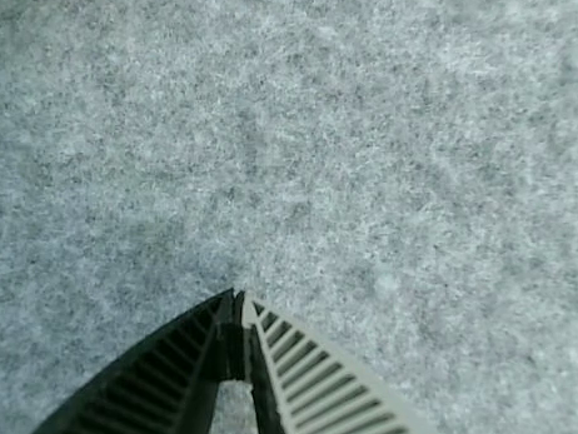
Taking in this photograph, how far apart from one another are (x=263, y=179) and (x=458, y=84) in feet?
0.172

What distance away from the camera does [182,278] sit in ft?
0.450

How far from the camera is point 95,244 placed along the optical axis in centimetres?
13.5

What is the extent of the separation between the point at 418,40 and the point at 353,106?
0.070ft

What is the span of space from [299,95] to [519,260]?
0.069 metres

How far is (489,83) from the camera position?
0.141 m

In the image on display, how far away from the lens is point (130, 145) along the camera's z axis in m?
0.137

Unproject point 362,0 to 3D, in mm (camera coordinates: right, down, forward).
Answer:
(17, -51, 135)

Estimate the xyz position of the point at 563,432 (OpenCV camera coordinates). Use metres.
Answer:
(0.068, 0.054, 0.147)

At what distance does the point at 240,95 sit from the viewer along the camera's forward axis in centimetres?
14.2

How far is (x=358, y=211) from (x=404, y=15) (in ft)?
0.156

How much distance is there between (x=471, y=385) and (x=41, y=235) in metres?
0.112

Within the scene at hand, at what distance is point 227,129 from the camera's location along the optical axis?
0.140 m

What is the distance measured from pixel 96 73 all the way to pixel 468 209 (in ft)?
0.323

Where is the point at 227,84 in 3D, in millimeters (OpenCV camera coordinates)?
(-15, -33, 141)

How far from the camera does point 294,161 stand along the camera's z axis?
0.142m

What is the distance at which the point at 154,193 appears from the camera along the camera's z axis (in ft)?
0.450

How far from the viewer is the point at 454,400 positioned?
144mm
